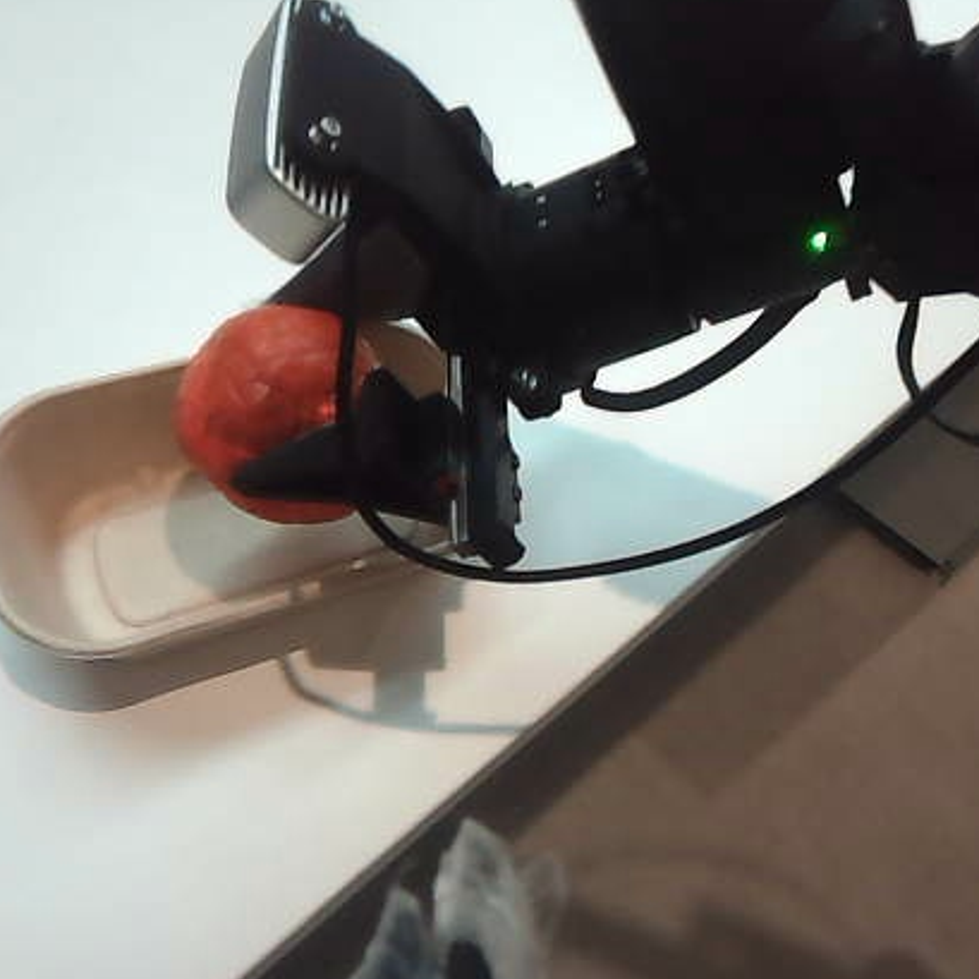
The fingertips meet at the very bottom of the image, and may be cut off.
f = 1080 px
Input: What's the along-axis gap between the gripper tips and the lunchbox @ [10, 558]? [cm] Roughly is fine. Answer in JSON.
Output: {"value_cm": 27}
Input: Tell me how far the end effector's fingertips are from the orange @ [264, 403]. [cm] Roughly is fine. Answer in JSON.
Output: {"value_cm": 27}
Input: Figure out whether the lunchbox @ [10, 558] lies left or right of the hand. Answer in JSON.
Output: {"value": "left"}
